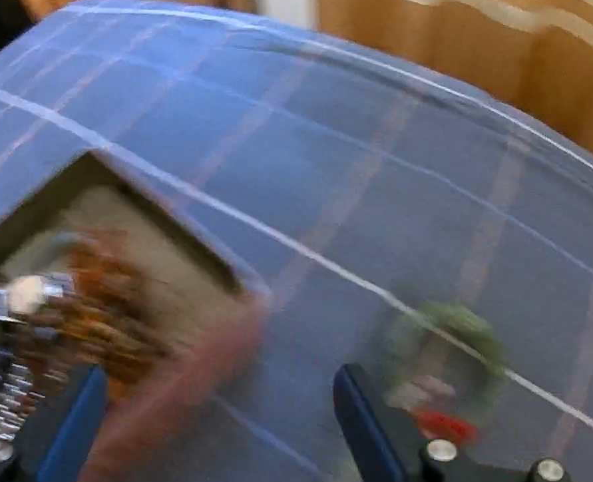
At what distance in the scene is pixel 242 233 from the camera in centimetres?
23.8

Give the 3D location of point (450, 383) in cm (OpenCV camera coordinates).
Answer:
(8.1, 6.9, 18.9)

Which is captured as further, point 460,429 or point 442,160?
point 442,160

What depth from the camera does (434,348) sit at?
19.9 cm

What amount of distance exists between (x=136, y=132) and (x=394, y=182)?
0.633ft

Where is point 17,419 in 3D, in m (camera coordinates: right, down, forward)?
(-0.143, 0.095, 0.162)

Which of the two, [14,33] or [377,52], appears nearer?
[377,52]

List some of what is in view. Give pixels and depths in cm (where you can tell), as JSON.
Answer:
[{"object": "pendant", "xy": [444, 349], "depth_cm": 19.8}, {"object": "tray", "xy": [213, 263]}]

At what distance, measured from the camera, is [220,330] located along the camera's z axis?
159 mm

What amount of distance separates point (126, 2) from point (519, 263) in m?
0.532

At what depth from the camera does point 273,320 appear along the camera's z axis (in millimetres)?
209

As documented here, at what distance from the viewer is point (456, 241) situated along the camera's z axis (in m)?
0.231

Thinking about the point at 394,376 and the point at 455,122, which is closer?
the point at 394,376

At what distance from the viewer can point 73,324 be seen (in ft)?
0.557

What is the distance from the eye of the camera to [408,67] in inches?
12.34

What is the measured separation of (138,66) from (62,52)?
0.458 feet

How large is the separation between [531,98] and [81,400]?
740 mm

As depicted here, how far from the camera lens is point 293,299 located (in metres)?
0.215
